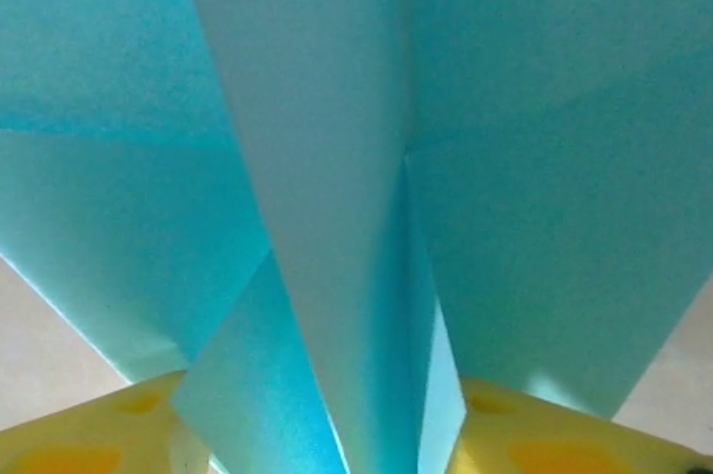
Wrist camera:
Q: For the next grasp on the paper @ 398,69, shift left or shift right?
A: right
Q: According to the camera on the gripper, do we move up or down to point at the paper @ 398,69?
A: up
